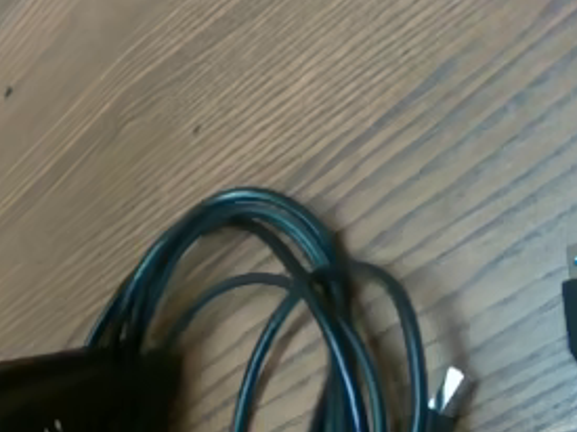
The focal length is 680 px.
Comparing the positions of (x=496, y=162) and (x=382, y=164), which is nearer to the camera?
(x=496, y=162)

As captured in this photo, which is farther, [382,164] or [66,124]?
[66,124]

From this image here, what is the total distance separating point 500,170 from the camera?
0.21 metres

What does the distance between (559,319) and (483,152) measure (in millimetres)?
57

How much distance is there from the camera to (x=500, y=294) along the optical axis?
0.640 feet

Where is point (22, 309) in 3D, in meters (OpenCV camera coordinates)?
(-0.136, 0.048, 0.348)

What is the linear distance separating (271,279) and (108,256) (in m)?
0.10

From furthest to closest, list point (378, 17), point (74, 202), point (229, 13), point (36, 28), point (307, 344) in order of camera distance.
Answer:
point (36, 28) > point (74, 202) > point (229, 13) > point (378, 17) > point (307, 344)

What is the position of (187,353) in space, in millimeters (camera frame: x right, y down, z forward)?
(-39, 54, 266)

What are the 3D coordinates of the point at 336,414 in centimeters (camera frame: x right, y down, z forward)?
(1.5, 6.0, 20.3)

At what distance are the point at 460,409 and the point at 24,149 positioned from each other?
29.7cm

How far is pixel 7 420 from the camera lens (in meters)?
0.20

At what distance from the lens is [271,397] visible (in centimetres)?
23.6

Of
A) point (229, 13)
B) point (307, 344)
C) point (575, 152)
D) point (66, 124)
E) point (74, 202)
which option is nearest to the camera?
point (575, 152)

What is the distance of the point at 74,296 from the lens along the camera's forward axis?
32.4 cm

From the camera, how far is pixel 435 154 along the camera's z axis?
221 millimetres

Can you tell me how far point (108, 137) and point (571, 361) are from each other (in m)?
0.25

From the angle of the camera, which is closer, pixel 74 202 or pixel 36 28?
pixel 74 202

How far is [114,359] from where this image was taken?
0.848 feet

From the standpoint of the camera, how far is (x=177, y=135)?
12.12 inches

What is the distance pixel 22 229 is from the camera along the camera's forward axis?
369mm

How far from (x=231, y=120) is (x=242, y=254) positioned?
6.1cm

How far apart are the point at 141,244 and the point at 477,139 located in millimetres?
157
